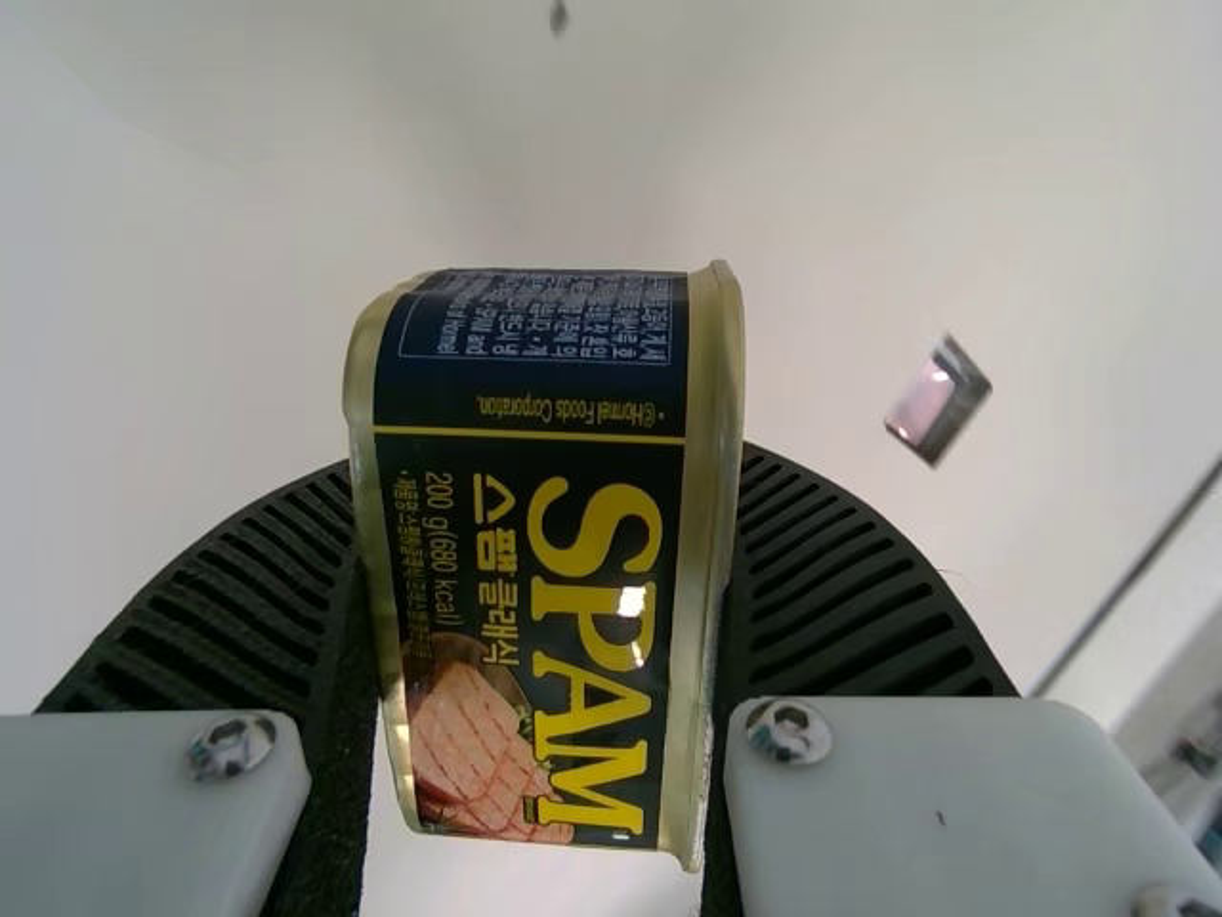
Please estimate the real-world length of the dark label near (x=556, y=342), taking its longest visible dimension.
around 8.5 cm
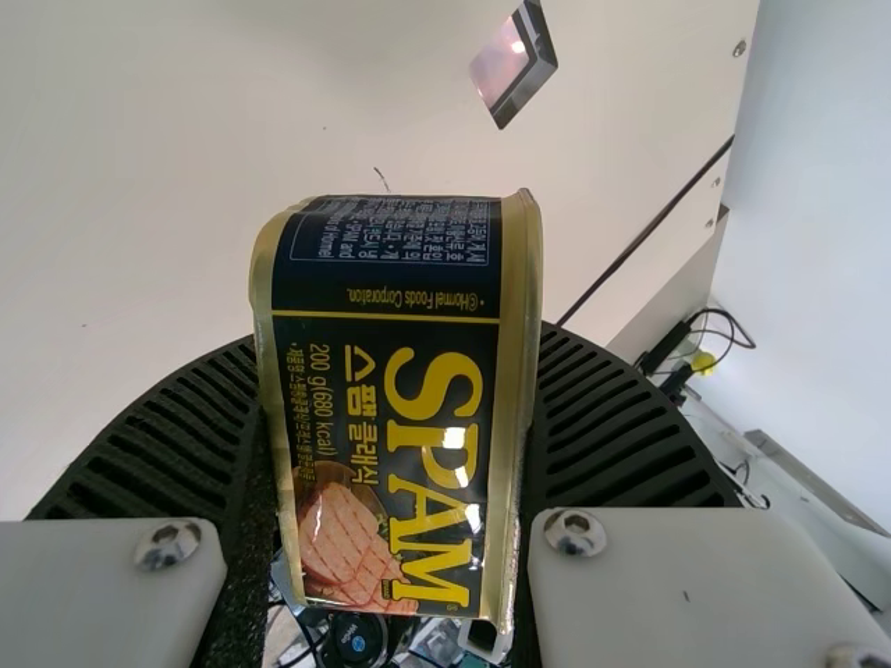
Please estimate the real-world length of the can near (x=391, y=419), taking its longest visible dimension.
around 8.7 cm
